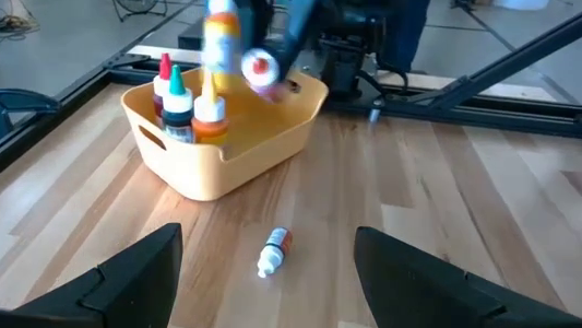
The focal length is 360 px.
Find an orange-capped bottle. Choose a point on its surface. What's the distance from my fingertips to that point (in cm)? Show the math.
Where the fingertips would meet: pixel (276, 244), depth ≈ 11.0 cm
Orange-capped bottle: pixel (211, 124), depth ≈ 34.2 cm
Ahead = object depth - fingertip depth = 34.2 - 11.0 = 23.2 cm
Right of the fingertips ≈ -4.1 cm
Down from the fingertips ≈ -7.5 cm
Straight-line distance = √(ahead² + right² + down²) = √(23.2² + (-4.1)² + (-7.5)²) = 24.7 cm
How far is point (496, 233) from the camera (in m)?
0.34
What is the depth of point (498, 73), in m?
0.46
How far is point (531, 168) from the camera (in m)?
0.42
